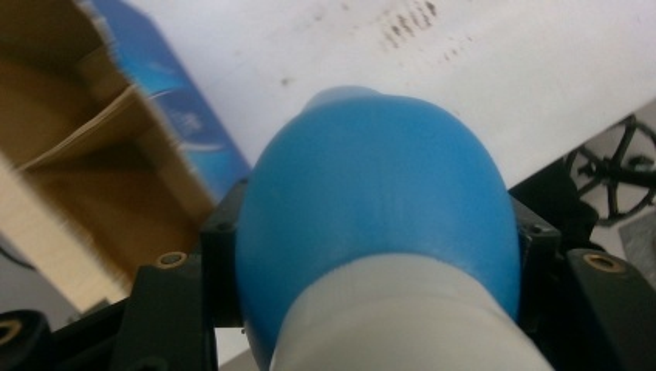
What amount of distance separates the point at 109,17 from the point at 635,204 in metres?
1.417

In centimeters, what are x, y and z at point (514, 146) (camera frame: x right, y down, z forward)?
(23.0, -4.9, 41.3)

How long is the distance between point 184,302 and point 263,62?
0.345 meters

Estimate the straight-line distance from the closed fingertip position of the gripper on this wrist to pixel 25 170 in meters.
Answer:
0.236

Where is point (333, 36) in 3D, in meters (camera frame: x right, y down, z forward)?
(0.006, -0.164, 0.367)

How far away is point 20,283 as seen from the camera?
1.091 metres

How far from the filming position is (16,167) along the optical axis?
217mm

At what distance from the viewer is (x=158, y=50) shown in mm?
310

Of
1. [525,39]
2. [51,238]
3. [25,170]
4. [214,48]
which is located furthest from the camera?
[51,238]

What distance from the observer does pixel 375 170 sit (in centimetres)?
6.9

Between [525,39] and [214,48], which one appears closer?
[214,48]

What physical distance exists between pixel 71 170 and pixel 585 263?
31.7cm

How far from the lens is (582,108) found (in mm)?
409

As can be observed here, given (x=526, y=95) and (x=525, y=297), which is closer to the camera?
(x=525, y=297)

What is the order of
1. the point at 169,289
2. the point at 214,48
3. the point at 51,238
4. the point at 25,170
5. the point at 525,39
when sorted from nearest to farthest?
the point at 169,289 → the point at 25,170 → the point at 214,48 → the point at 525,39 → the point at 51,238

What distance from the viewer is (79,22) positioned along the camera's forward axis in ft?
0.980

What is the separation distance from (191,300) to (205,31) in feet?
1.185

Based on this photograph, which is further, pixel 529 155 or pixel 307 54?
pixel 529 155

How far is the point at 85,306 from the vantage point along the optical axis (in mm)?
436

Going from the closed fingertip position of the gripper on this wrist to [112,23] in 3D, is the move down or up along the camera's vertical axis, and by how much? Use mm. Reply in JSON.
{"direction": "up", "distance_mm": 121}

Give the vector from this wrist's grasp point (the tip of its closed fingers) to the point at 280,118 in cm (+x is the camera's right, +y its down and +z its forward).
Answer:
(-6.4, -7.9, 27.0)

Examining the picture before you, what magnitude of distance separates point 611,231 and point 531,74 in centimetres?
104.1

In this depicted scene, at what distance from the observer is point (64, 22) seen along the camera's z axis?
0.288 metres

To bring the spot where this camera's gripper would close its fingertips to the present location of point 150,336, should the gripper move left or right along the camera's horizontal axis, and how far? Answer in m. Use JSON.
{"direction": "left", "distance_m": 0.039}

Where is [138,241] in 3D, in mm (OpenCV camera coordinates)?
(-162, 48, 284)

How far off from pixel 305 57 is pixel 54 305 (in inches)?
50.51

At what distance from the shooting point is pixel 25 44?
0.934 feet
